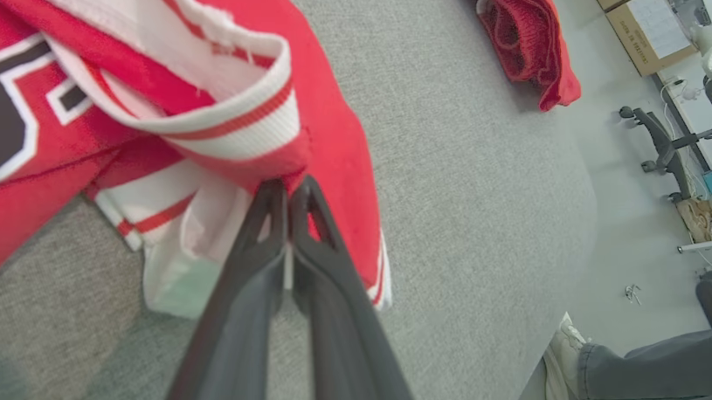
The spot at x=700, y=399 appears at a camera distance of 65.6 centimetres.
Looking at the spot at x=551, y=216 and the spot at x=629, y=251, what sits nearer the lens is the spot at x=551, y=216.
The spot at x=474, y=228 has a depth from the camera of 26.1 centimetres.
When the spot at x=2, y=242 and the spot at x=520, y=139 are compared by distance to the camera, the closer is the spot at x=2, y=242.
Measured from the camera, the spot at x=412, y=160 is 22.9 centimetres away.
